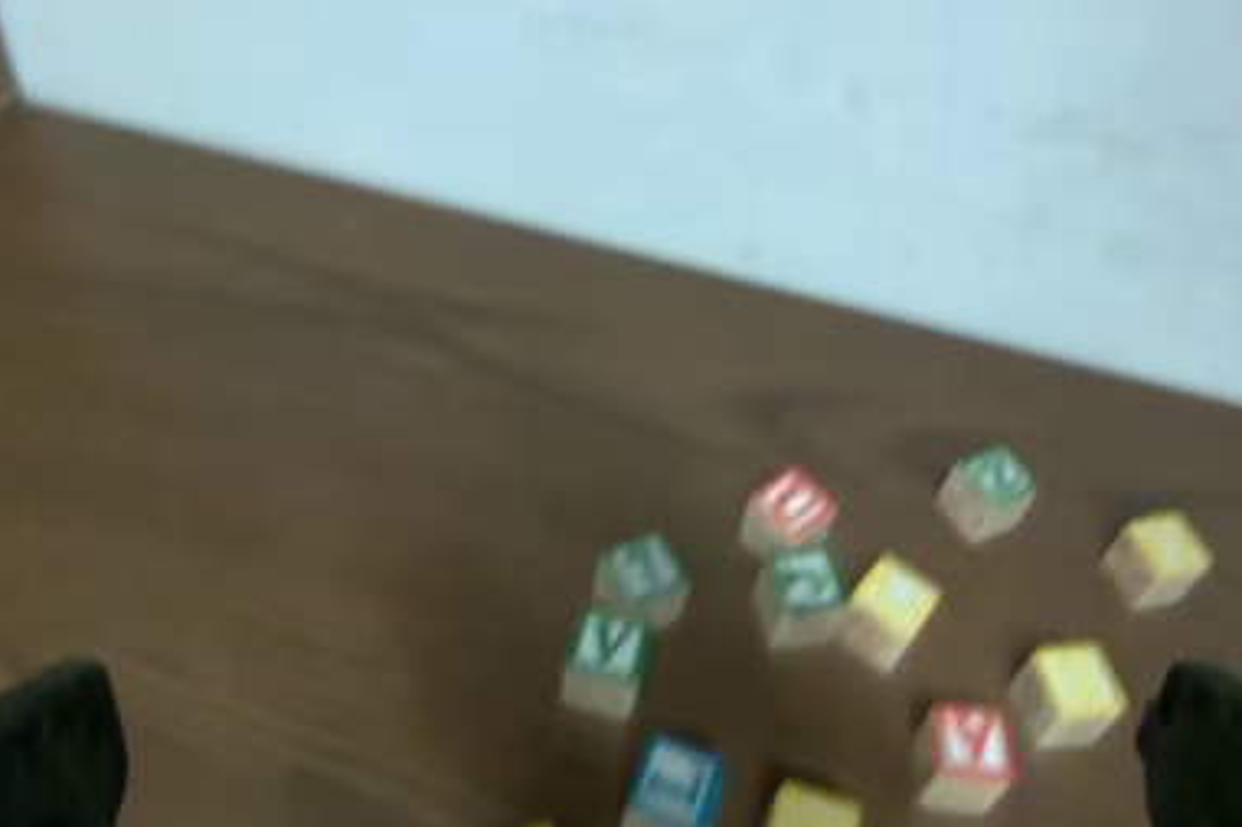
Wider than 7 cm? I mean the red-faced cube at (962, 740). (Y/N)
N
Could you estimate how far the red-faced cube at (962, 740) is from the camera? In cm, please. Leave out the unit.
41.5
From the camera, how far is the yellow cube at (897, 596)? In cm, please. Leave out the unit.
45.9
